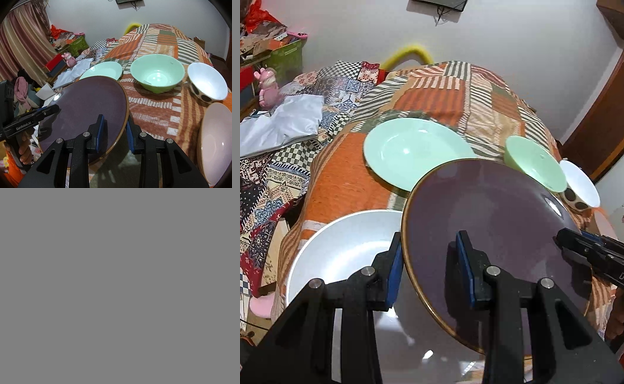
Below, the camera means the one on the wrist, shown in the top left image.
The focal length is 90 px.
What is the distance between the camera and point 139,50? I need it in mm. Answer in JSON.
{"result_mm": 370}
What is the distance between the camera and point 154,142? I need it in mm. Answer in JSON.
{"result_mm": 63}
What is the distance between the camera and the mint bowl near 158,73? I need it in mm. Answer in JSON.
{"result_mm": 240}
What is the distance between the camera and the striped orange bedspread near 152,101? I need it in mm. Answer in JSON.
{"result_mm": 188}
